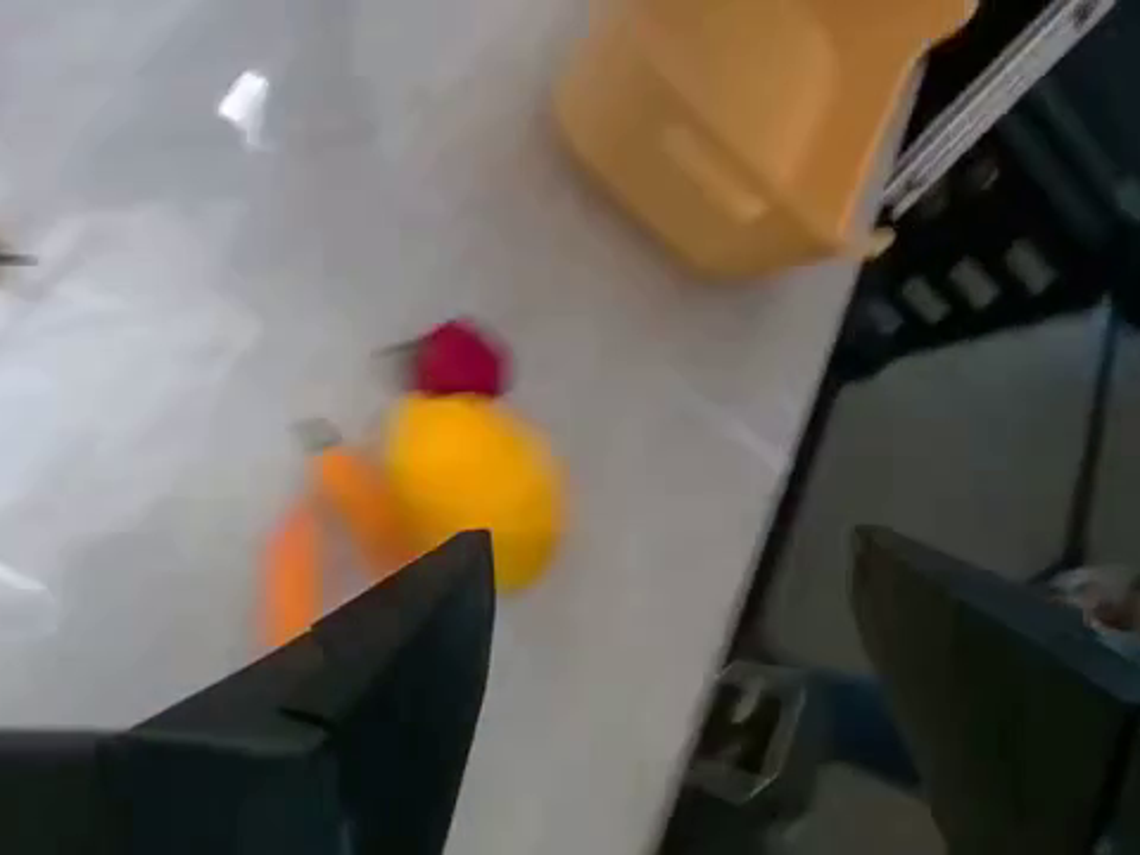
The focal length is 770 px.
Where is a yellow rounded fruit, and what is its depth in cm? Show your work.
Pixel: (476, 476)
Edge pixels: (385, 434), (562, 530)
Size in pixels = √((562 - 385)² + (530 - 434)²) = 201 px
Actual size ≈ 6.2 cm
Distance from the camera = focal length × actual size / size in pixels = 770 × 6.2 / 201 = 23.8 cm
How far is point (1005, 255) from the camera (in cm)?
56.2
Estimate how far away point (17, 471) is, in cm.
20.6
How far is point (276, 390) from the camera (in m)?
0.244
